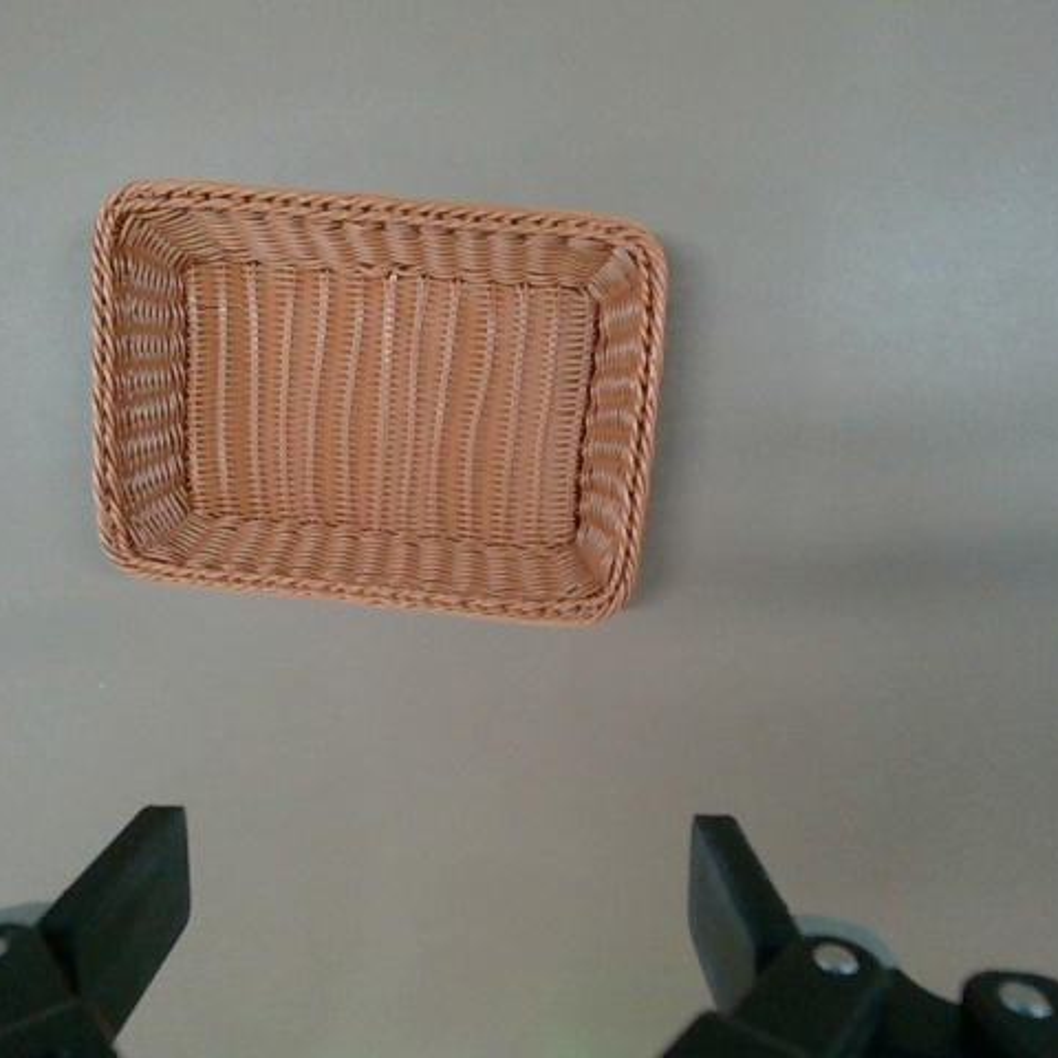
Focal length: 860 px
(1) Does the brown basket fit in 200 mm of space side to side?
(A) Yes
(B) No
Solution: (B) No
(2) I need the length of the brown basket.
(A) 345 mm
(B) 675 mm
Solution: (A) 345 mm
